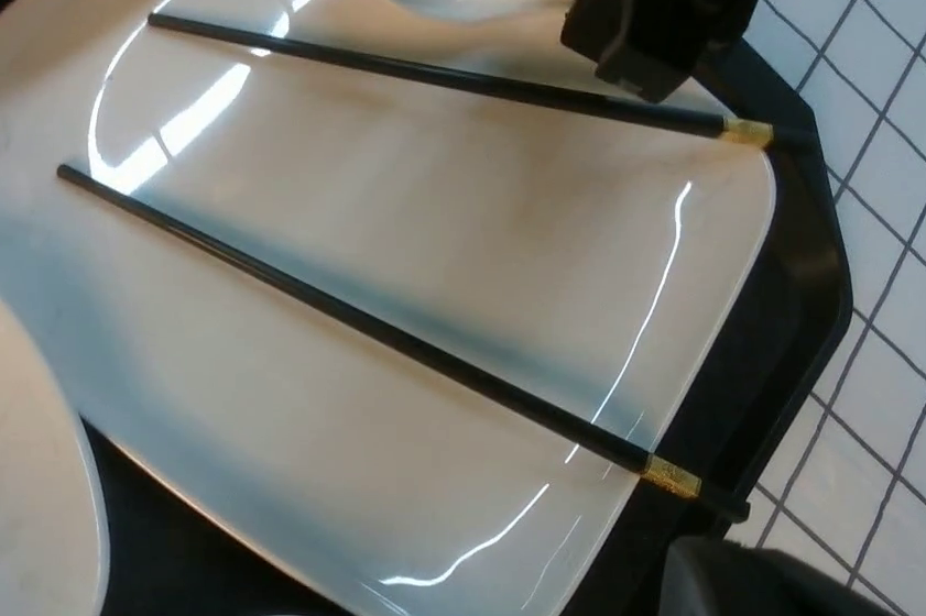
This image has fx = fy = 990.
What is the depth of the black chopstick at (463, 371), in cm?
30.8
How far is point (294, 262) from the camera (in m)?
0.314
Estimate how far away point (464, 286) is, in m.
0.334
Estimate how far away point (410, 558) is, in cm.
30.0
